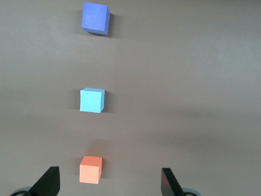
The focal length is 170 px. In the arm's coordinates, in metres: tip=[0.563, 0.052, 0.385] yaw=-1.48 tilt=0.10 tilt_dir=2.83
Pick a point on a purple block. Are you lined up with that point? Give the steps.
Purple block: at (95, 18)
Where the gripper would land: (124, 101)
Offset right in the image ≈ -0.067 m
Offset up in the image ≈ 0.224 m
Image right, in the arm's axes = (cos(yaw), sin(yaw)) = (cos(-1.48), sin(-1.48)) = (0.091, -0.996)
Image up, in the arm's axes = (-sin(yaw), cos(yaw)) = (0.996, 0.091)
Move = offset right · image right + offset up · image up = -0.067 · (0.091, -0.996) + 0.224 · (0.996, 0.091) = (0.217, 0.087) m
New position = tip + move = (0.563, 0.052) + (0.217, 0.087) = (0.780, 0.139) m
Distance to move = √(0.217² + 0.087²) = 0.234 m
Lined up (within 0.02 m)? 0.234 ≥ 0.02, so no
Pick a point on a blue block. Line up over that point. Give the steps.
Blue block: at (91, 100)
Where the gripper would land: (124, 101)
Offset right in the image ≈ -0.087 m
Offset up in the image ≈ 0.014 m
Image right, in the arm's axes = (cos(yaw), sin(yaw)) = (cos(-1.48), sin(-1.48)) = (0.091, -0.996)
Image up, in the arm's axes = (-sin(yaw), cos(yaw)) = (0.996, 0.091)
Move = offset right · image right + offset up · image up = -0.087 · (0.091, -0.996) + 0.014 · (0.996, 0.091) = (0.006, 0.088) m
New position = tip + move = (0.563, 0.052) + (0.006, 0.088) = (0.569, 0.140) m
Distance to move = √(0.006² + 0.088²) = 0.088 m
Lined up already (within 0.02 m)? 0.088 ≥ 0.02, so no
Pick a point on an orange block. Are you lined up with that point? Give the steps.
Orange block: at (90, 170)
Where the gripper would land: (124, 101)
Offset right in the image ≈ -0.106 m
Offset up in the image ≈ -0.212 m
Image right, in the arm's axes = (cos(yaw), sin(yaw)) = (cos(-1.48), sin(-1.48)) = (0.091, -0.996)
Image up, in the arm's axes = (-sin(yaw), cos(yaw)) = (0.996, 0.091)
Move = offset right · image right + offset up · image up = -0.106 · (0.091, -0.996) + (-0.212) · (0.996, 0.091) = (-0.221, 0.086) m
New position = tip + move = (0.563, 0.052) + (-0.221, 0.086) = (0.342, 0.138) m
Distance to move = √((-0.221)² + 0.086²) = 0.237 m
Lined up (within 0.02 m)? 0.237 ≥ 0.02, so no
